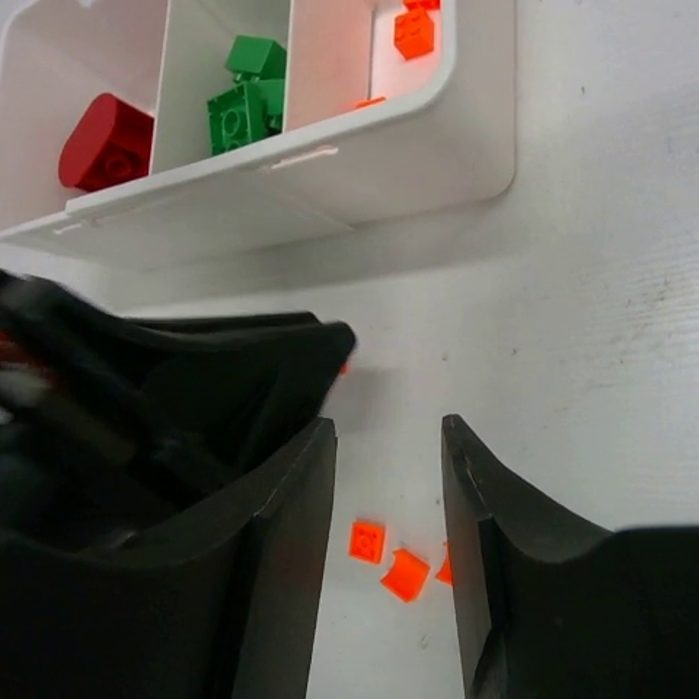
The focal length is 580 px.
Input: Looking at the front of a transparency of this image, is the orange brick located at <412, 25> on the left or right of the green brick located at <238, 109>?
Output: Right
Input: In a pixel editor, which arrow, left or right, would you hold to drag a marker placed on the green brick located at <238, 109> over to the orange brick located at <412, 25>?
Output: Right
